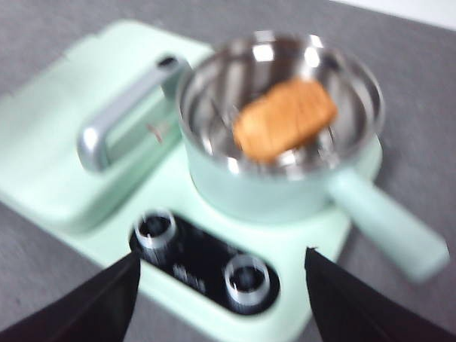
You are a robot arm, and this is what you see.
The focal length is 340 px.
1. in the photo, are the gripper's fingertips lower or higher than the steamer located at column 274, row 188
lower
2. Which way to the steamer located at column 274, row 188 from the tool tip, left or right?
right
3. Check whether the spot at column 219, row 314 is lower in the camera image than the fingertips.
yes
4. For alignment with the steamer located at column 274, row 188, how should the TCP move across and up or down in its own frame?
3.7cm right, 2.1cm down
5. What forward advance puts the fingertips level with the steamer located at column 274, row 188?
11.7cm
